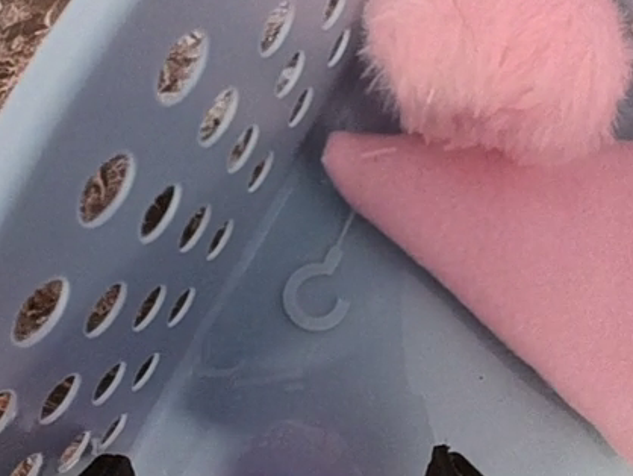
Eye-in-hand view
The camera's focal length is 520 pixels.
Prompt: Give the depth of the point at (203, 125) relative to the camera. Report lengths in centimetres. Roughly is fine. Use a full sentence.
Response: Seen from the camera, the point at (203, 125) lies at a depth of 6 centimetres.

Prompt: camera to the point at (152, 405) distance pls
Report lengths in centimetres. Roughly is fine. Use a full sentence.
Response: The distance between the lens and the point at (152, 405) is 11 centimetres.

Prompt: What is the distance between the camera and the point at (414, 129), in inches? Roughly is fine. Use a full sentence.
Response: From the lens, the point at (414, 129) is about 4 inches away.

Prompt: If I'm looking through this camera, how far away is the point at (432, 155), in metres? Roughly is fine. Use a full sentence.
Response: The range from the camera to the point at (432, 155) is 0.11 metres.

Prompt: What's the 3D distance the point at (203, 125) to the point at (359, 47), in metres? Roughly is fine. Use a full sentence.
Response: From the point at (203, 125) to the point at (359, 47) it is 0.06 metres.

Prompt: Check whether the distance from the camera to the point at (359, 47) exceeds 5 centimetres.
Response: Yes.

